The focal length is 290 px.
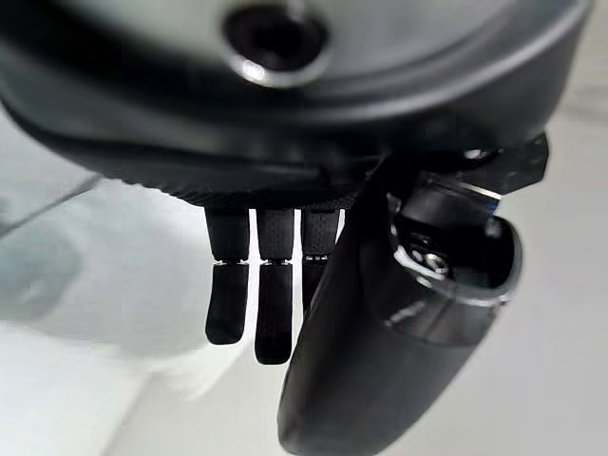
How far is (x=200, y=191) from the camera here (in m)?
0.08

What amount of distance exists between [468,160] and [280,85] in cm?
4.1

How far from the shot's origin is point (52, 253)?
0.24 meters

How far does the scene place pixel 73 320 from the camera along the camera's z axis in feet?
0.89

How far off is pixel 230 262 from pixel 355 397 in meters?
0.09

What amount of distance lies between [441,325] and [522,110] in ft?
0.15

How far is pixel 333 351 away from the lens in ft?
0.24

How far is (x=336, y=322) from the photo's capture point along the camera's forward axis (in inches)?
2.86

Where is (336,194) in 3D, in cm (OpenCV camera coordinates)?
(0.5, -1.3, 8.0)

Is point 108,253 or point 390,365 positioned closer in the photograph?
point 390,365

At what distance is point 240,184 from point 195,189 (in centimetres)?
1.3

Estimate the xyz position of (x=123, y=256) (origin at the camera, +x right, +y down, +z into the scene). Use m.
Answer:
(-0.188, 0.017, 0.278)

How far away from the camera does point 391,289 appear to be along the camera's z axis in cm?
6.2

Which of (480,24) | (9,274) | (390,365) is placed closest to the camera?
(480,24)

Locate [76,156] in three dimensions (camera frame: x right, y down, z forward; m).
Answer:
(-0.051, -0.018, 0.061)

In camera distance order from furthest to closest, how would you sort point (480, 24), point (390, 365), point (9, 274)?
point (9, 274), point (390, 365), point (480, 24)

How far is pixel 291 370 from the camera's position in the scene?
9.1cm

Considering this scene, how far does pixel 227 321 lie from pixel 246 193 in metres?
0.08

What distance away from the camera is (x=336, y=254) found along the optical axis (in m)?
0.08

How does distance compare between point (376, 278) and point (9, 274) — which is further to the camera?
point (9, 274)

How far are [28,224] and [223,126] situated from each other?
0.27 meters

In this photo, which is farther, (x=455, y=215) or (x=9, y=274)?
(x=9, y=274)

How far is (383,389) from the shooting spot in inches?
2.76
